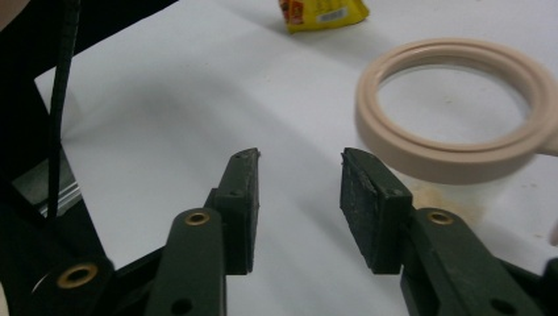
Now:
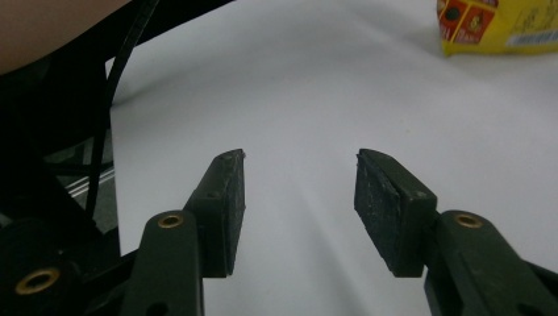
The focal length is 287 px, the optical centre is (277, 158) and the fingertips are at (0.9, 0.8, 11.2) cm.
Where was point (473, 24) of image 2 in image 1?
[296, 11]
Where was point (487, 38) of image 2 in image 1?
[306, 19]
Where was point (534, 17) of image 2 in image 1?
[320, 4]
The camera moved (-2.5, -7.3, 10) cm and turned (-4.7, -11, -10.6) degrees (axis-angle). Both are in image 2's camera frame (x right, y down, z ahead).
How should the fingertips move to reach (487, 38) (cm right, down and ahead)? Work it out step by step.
Same point in image 1: (306, 19)
Lens distortion: small
Corrected for the turn = (306, 19) rotated by (4.7, 11, 10.6) degrees = (396, -5)
Disparity in x = 396 − 487 = -91 px
Pixels from centre = 396 − 277 = 119 px
Depth = (focal length × move right − pixels from centre × move ahead) ÷ disparity = (287 × (-2.5) − 119 × 10) ÷ (-91) = (-717.5 − 1190) ÷ (-91) = -1907.5 ÷ (-91) = 21.0 cm
Right of the camera ≈ 15.6 cm
Down from the camera ≈ -8.9 cm
Offset = (right, down, depth) − fingertips = (15.6, -8.9, 21.0) − (0.9, 0.8, 11.2) = (14.7, -9.7, 9.8) cm
If I closed now, would that point be between the fingertips? no
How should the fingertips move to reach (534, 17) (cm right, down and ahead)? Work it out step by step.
Same point in image 1: (320, 4)
Lens distortion: small
Corrected for the turn = (320, 4) rotated by (4.7, 11, 10.6) degrees = (416, -21)
Disparity in x = 416 − 534 = -118 px
Pixels from centre = 416 − 277 = 139 px
Depth = (focal length × move right − pixels from centre × move ahead) ÷ disparity = (287 × (-2.5) − 139 × 10) ÷ (-118) = (-717.5 − 1390) ÷ (-118) = -2107.5 ÷ (-118) = 17.9 cm
Right of the camera ≈ 16.2 cm
Down from the camera ≈ -8.9 cm
Offset = (right, down, depth) − fingertips = (16.2, -8.9, 17.9) − (0.9, 0.8, 11.2) = (15.3, -9.7, 6.7) cm
If I closed now, would that point be between the fingertips? no
